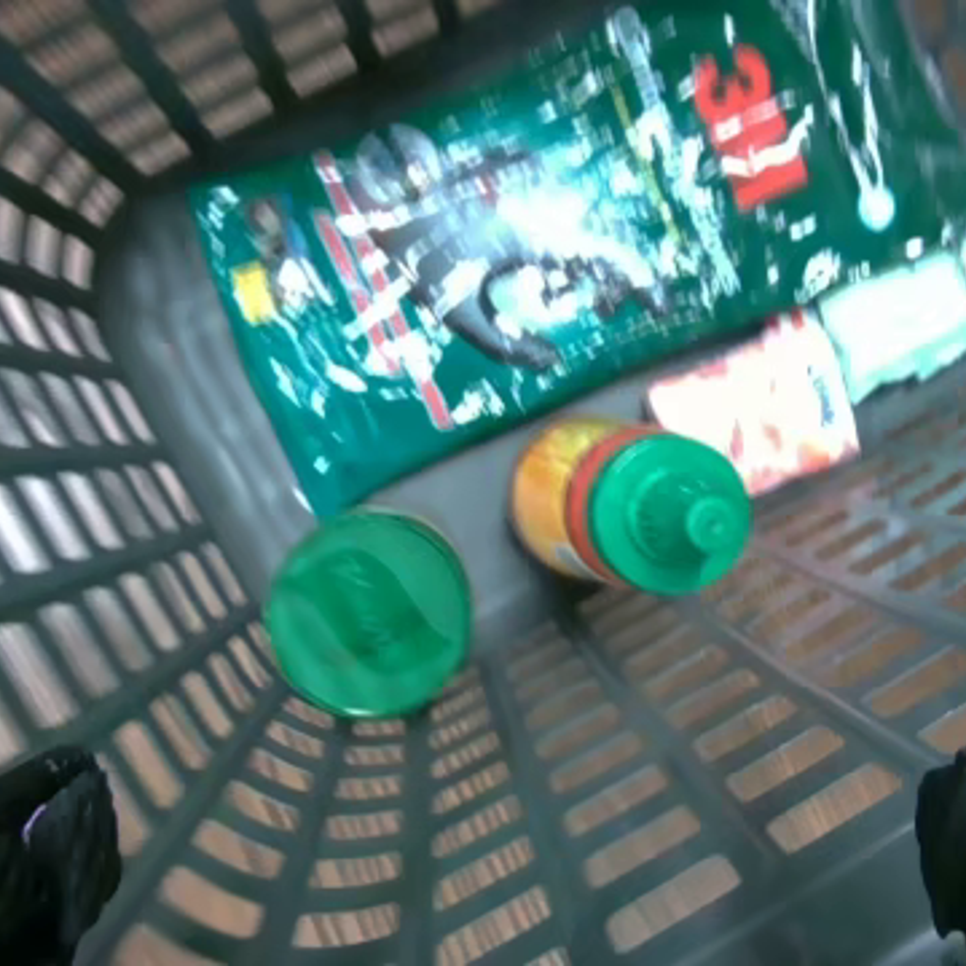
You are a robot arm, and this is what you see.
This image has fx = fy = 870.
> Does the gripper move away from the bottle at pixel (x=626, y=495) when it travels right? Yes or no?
no
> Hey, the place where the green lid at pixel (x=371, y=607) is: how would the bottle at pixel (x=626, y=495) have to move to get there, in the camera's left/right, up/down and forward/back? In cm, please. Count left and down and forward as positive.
[7.7, 3.7, 4.1]
